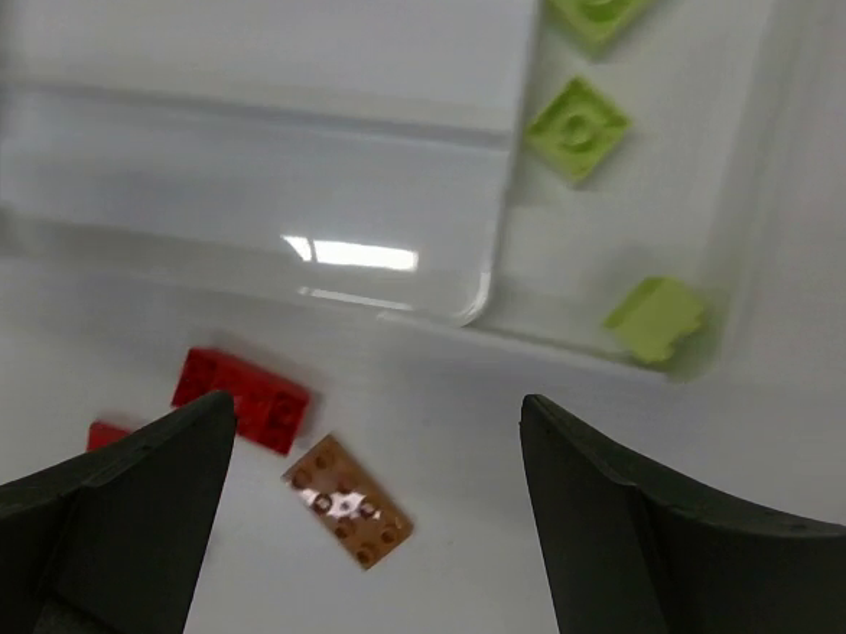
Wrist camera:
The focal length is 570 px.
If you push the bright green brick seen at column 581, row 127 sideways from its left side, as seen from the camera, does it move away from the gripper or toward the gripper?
away from the gripper
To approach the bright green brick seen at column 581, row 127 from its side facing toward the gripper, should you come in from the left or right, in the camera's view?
left
